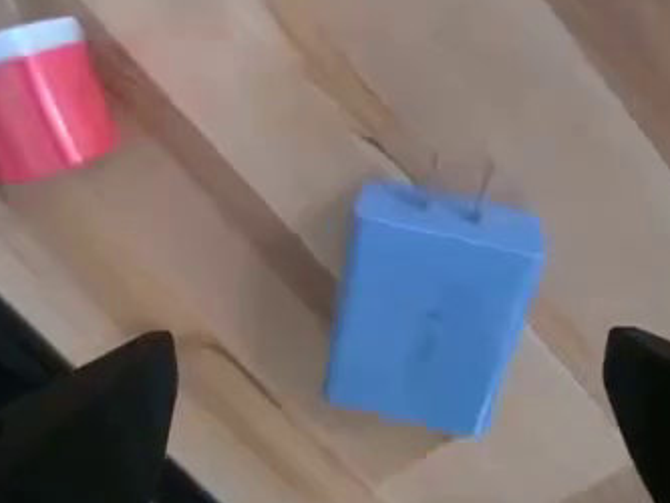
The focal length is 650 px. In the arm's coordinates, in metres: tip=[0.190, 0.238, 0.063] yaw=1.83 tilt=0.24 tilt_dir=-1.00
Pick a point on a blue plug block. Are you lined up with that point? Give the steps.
Blue plug block: at (443, 270)
Going straight down, the gripper lands at: (434, 244)
Offset right in the picture ≈ 0.003 m
Offset up in the picture ≈ -0.006 m
Picture right, in the arm's axes = (cos(yaw), sin(yaw)) = (cos(1.83), sin(1.83)) = (-0.256, 0.967)
Picture up, in the arm's axes = (-sin(yaw), cos(yaw)) = (-0.967, -0.256)
Move = offset right × picture right + offset up × picture up = 0.003 × (-0.256, 0.967) + (-0.006) × (-0.967, -0.256) = (0.005, 0.004) m
New position = tip + move = (0.190, 0.238) + (0.005, 0.004) = (0.195, 0.242) m
Length of the move = √(0.005² + 0.004²) = 0.006 m
Lined up (within 0.02 m)? 0.006 < 0.02, so yes
